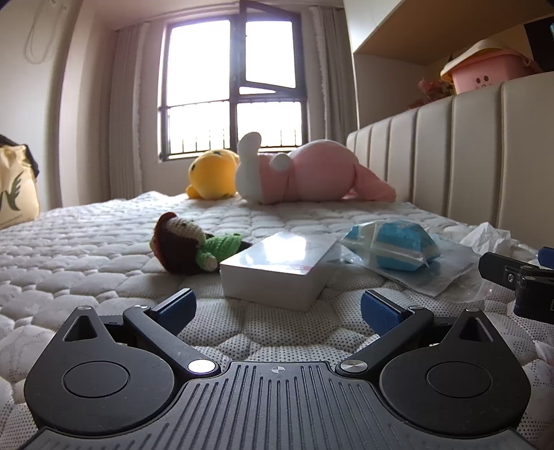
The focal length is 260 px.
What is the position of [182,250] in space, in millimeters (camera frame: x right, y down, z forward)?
(-105, 25, 271)

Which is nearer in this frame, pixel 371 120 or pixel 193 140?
pixel 371 120

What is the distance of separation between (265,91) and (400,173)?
170.2 centimetres

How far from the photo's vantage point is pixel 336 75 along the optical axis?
75.07 inches

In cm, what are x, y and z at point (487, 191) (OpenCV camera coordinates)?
(45.5, -8.0, 42.1)

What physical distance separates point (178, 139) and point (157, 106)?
0.394 meters

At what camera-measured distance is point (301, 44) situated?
6.459 ft

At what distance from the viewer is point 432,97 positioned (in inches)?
36.84

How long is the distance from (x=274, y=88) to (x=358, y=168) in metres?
1.630

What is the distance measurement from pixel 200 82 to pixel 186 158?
0.763m

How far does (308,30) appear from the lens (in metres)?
1.908

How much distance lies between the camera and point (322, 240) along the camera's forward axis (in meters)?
0.281

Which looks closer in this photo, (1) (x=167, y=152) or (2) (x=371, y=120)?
(2) (x=371, y=120)

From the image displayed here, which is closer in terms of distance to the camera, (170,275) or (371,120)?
(170,275)

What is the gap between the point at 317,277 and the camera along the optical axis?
0.214 metres

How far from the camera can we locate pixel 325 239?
28.5cm

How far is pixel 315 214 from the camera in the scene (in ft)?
2.002

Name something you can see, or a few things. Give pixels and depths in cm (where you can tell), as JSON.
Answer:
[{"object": "blue-and-white folded packet", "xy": [398, 248], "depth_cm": 23.2}, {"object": "crocheted doll", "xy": [194, 244], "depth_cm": 27.8}, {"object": "pink bin", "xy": [485, 69]}, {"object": "pink plush", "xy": [312, 173], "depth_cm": 76.1}, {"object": "yellow plush", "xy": [213, 173], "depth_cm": 95.8}, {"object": "glossy white box", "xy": [277, 267], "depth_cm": 20.9}]
